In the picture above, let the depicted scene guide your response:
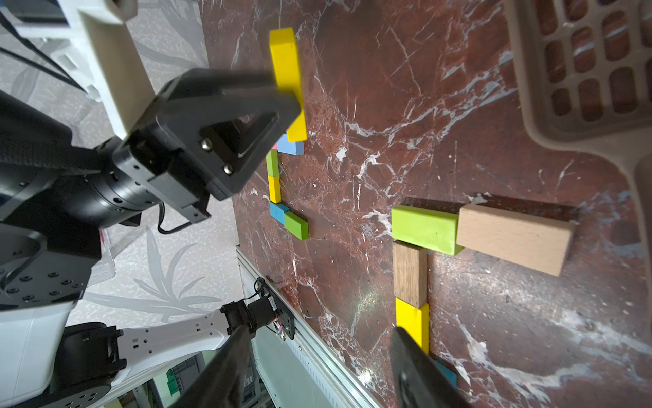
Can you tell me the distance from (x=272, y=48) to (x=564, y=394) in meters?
0.292

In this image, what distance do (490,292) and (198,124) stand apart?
0.243 metres

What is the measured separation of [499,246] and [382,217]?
0.373 feet

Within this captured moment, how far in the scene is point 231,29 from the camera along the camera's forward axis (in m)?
0.477

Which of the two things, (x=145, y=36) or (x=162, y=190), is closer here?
(x=162, y=190)

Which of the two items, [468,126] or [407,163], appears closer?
[468,126]

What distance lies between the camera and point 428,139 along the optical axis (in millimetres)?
200

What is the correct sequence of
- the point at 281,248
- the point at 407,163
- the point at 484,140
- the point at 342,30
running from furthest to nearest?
the point at 281,248, the point at 342,30, the point at 407,163, the point at 484,140

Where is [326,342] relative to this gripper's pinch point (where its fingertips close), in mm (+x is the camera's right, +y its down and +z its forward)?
(14, 193, 339)

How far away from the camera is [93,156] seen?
0.168 metres

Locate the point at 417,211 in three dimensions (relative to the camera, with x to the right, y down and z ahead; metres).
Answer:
(0.091, 0.005, 0.209)

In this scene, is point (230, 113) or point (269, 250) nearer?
point (230, 113)

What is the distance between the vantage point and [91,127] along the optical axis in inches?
22.59

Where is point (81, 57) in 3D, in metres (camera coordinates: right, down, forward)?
(-0.129, -0.074, 0.124)

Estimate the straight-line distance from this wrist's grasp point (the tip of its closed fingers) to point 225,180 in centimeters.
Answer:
11.6

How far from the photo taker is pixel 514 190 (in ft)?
0.524

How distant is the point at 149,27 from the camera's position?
60.0cm

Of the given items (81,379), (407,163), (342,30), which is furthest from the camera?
(81,379)

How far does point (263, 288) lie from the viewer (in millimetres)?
647

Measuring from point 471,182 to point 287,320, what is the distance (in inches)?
19.65

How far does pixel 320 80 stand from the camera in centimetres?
29.4

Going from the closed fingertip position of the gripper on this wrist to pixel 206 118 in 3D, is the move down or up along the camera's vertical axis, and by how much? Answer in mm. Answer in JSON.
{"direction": "up", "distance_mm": 99}

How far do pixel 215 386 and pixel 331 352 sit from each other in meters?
0.420

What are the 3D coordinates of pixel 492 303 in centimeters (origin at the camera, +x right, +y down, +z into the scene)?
(14.2, 7.5, 18.6)

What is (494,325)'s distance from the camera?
0.620 ft

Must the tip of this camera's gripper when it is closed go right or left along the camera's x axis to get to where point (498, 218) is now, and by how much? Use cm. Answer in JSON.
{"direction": "right", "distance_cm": 12.4}

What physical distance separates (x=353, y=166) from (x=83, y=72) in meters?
0.233
